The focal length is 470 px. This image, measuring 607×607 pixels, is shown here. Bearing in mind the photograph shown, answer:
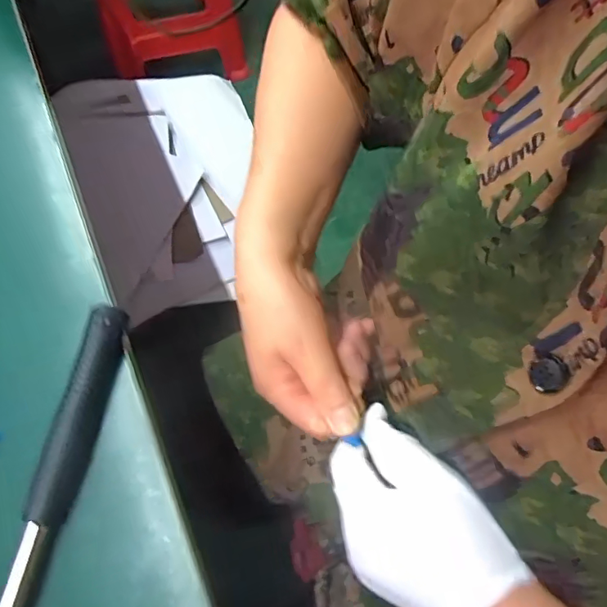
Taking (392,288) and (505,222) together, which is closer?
(505,222)

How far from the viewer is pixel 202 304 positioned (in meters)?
0.845

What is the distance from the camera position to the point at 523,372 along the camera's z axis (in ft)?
0.683

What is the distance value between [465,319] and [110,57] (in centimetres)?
149.9

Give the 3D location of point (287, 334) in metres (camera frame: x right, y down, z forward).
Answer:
(-0.009, 0.020, 0.291)

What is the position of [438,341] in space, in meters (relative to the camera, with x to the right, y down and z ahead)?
(0.070, 0.020, 0.237)

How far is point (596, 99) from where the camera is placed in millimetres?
151

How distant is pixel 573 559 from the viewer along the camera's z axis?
0.659 ft

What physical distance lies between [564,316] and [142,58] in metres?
1.473

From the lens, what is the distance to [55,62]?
130.6cm

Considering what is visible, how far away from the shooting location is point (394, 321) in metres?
0.252

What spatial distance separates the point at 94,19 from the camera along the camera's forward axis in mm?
1299

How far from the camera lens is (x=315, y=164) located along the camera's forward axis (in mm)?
330

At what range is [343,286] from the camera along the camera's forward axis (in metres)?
0.387

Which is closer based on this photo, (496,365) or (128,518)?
(496,365)

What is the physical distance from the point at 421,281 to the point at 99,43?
1464 millimetres

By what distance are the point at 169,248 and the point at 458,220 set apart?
28.55 inches

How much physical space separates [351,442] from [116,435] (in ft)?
0.472

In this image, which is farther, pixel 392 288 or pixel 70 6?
pixel 70 6

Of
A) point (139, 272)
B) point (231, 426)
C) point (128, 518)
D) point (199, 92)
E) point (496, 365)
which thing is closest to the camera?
point (496, 365)

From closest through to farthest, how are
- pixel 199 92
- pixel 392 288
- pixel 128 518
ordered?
pixel 392 288
pixel 128 518
pixel 199 92

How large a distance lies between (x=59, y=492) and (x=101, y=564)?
0.154 ft

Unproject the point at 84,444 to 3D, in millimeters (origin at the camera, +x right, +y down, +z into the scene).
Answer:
(-130, 85, 281)
